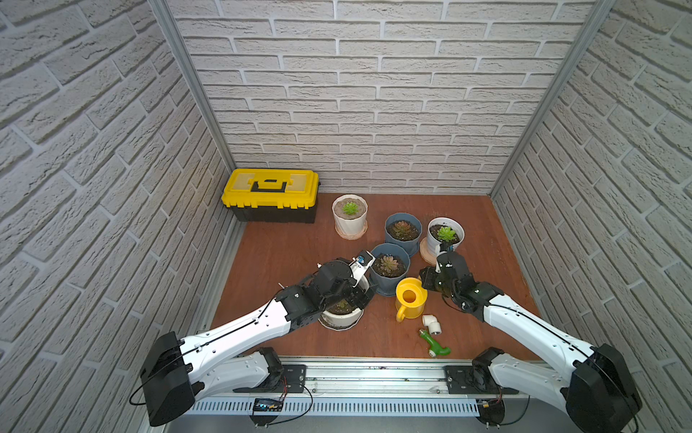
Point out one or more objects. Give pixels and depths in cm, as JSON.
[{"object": "large white pot succulent", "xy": [340, 316], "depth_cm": 73.4}, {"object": "yellow watering can", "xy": [409, 301], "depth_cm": 78.8}, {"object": "yellow black toolbox", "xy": [290, 196], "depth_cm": 102.4}, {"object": "aluminium rail frame", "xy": [402, 388], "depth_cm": 75.7}, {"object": "green pipe fitting", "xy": [435, 348], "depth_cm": 80.1}, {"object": "white pipe elbow fitting", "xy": [434, 326], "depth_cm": 82.6}]
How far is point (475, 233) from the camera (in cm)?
109.8
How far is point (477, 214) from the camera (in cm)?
116.8
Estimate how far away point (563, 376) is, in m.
0.447
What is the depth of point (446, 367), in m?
0.775
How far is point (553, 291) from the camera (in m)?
0.890
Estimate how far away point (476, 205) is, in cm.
120.3
